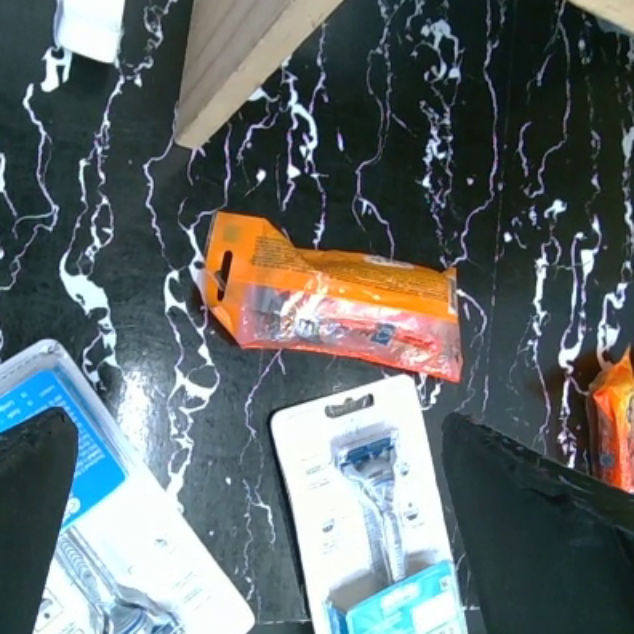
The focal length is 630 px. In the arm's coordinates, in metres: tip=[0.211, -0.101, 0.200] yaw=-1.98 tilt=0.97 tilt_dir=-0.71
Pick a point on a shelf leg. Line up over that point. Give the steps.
Shelf leg: pixel (253, 28)
Spot straight below the gripper: (117, 394)
Gap right in the picture ~ 0.028 m
Gap up in the picture ~ 0.146 m
Picture right, in the arm's axes = (cos(yaw), sin(yaw)) = (cos(-1.98), sin(-1.98)) = (-0.398, -0.917)
Picture up, in the arm's axes = (-sin(yaw), cos(yaw)) = (0.917, -0.398)
Move = gap right * picture right + gap up * picture up = 0.028 * (-0.398, -0.917) + 0.146 * (0.917, -0.398) = (0.123, -0.084) m
New position = tip + move = (0.211, -0.101) + (0.123, -0.084) = (0.334, -0.185) m
Length of the move = sqrt(0.123**2 + (-0.084)**2) = 0.149 m
Lined up to begin with (within 0.02 m)? 0.149 >= 0.02, so no
